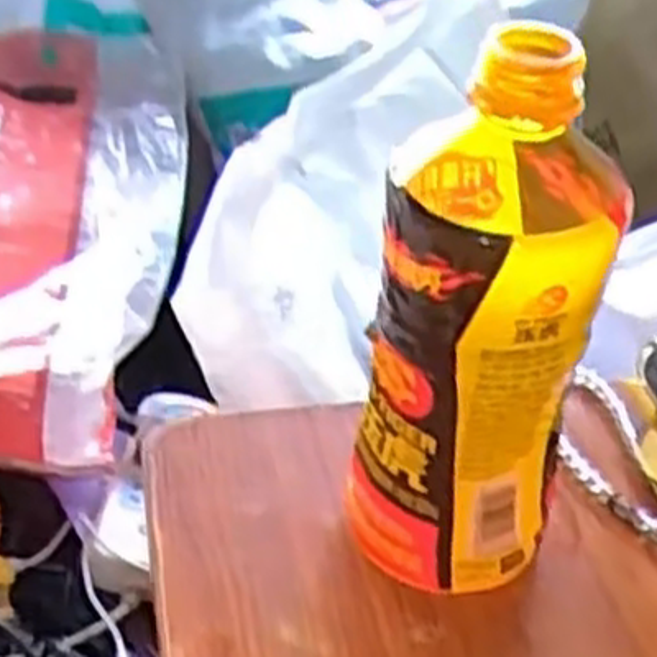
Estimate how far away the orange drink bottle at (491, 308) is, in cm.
37.5
